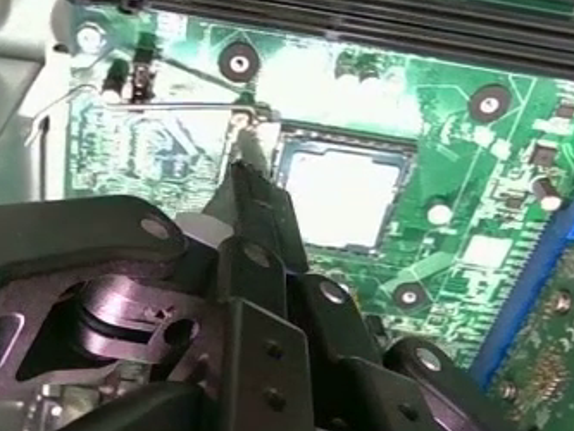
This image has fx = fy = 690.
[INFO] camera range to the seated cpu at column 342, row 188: 220 mm
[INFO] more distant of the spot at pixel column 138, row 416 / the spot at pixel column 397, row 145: The spot at pixel column 397, row 145
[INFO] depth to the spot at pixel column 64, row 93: 213 mm
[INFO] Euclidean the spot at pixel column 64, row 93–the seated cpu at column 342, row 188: 93 mm
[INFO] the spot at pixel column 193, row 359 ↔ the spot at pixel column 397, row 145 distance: 133 mm
